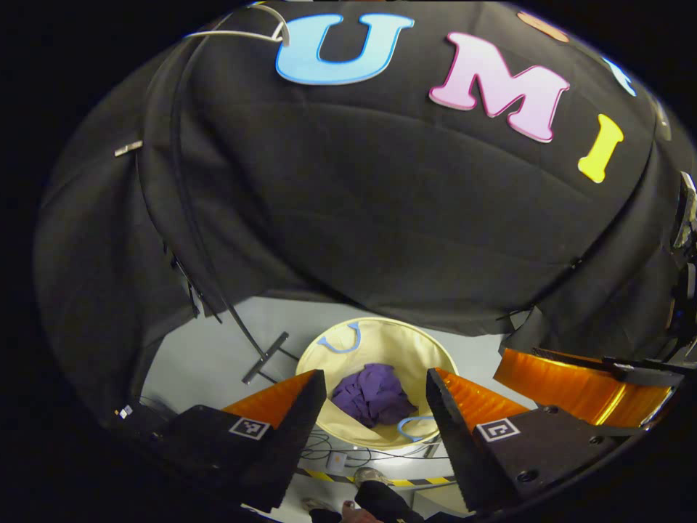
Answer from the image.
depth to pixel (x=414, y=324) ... 102.7 cm
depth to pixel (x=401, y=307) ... 98.2 cm
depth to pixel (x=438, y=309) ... 92.9 cm
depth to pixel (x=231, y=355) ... 88.6 cm
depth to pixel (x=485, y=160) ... 42.9 cm
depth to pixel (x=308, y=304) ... 112.2 cm
